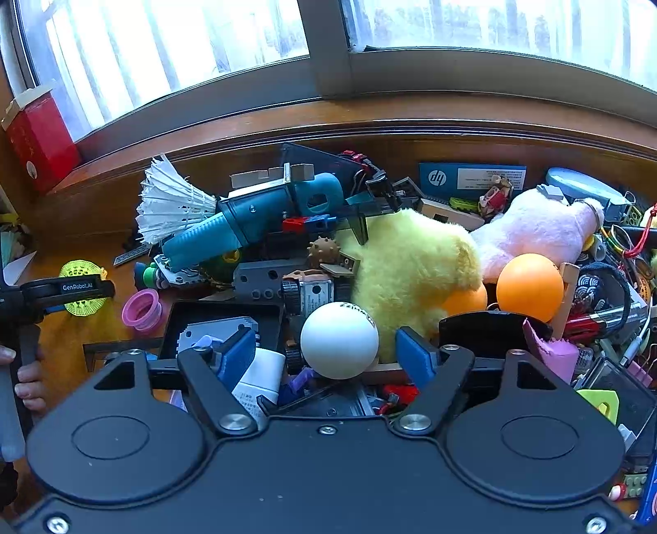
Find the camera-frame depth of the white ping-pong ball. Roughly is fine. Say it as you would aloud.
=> One hundred forty-two millimetres.
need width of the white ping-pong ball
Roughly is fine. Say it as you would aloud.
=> Thirty-nine millimetres.
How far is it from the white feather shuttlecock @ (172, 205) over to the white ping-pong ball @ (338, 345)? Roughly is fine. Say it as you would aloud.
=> One hundred sixty millimetres.
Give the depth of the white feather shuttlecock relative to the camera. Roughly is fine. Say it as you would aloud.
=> Two hundred seven millimetres.
